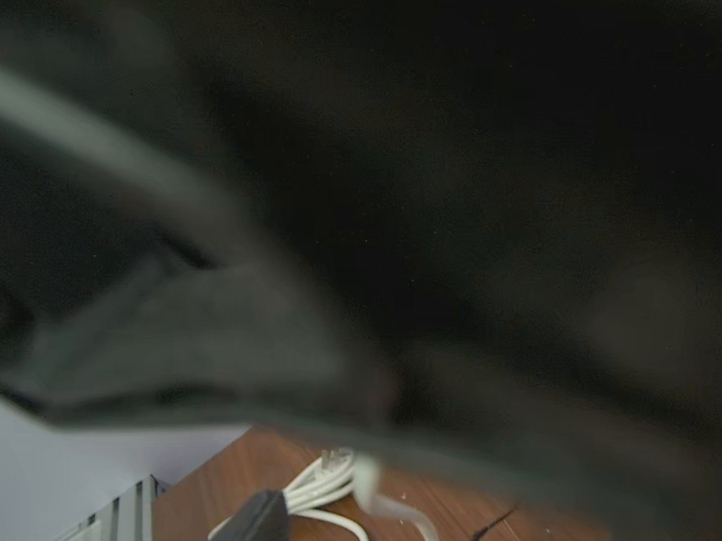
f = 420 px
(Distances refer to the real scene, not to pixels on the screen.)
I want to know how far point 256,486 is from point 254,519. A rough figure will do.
Roughly 49 cm.

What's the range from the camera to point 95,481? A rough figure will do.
Its depth is about 66 cm.

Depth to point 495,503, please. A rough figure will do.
Maybe 37 cm.

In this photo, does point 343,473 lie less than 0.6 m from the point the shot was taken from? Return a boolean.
true

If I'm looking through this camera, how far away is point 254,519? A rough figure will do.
Close to 10 cm.

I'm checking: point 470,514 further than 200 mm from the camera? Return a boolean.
true

